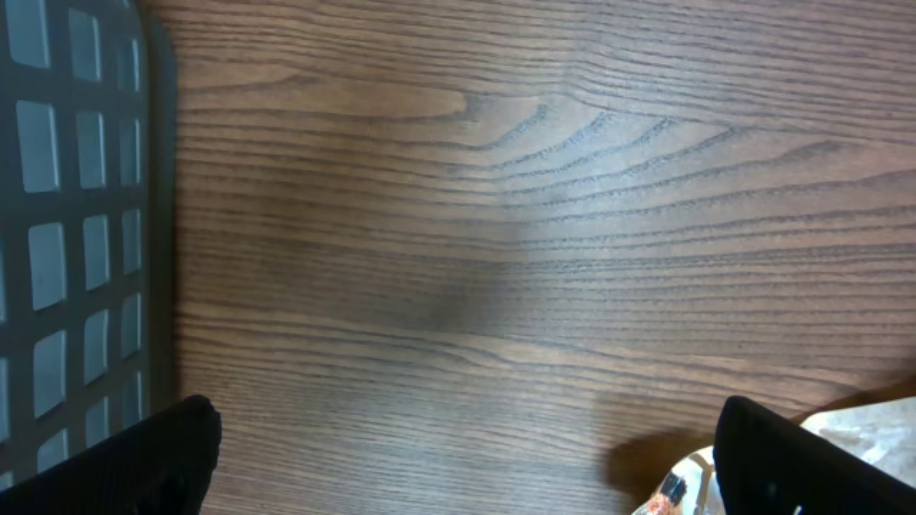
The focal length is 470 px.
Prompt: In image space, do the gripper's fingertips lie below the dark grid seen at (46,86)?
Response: Yes.

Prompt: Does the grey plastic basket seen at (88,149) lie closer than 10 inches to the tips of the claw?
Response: yes

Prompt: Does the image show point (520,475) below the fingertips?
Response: Yes.

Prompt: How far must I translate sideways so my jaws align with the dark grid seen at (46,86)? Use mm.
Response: About 123 millimeters left.

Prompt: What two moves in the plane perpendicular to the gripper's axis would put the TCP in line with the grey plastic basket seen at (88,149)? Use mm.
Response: Move the gripper 127 millimeters left and 37 millimeters up.

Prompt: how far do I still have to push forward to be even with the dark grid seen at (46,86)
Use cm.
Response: I'd say 7 centimeters.

